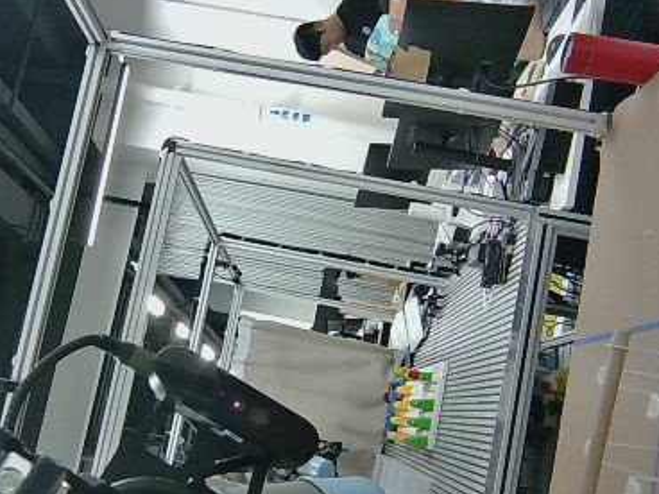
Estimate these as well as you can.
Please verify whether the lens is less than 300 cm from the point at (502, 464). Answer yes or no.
yes
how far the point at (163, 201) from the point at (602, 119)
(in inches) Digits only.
45.5
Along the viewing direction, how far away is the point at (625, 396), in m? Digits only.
1.165
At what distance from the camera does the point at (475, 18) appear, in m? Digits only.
2.243
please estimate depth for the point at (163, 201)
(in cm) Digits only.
219.8
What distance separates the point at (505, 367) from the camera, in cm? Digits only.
203.3
